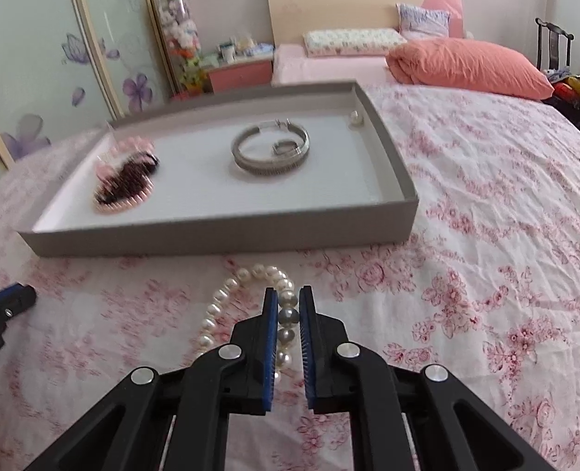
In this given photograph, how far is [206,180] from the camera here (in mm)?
234

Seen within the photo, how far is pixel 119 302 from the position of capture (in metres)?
0.160

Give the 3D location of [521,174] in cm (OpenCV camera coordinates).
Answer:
(21.7, -5.4, 19.7)

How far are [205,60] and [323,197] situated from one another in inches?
80.96

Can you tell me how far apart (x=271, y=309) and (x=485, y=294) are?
0.124 meters

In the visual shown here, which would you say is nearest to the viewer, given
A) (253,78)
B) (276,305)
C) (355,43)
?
(276,305)

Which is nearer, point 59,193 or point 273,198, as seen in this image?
point 273,198

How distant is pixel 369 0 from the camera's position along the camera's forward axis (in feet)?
4.786

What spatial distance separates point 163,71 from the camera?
181.4cm

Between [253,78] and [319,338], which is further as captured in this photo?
[253,78]

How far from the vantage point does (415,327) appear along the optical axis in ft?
0.432

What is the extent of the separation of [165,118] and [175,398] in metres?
0.333

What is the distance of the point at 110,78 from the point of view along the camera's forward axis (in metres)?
1.199

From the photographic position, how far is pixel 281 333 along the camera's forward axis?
118mm

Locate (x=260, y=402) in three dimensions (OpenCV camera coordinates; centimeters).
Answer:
(-0.8, 4.4, 6.5)

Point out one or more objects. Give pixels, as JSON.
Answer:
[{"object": "white pearl bracelet", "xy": [243, 293]}]

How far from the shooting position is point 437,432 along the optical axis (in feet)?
0.160

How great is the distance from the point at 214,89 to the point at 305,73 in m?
0.804
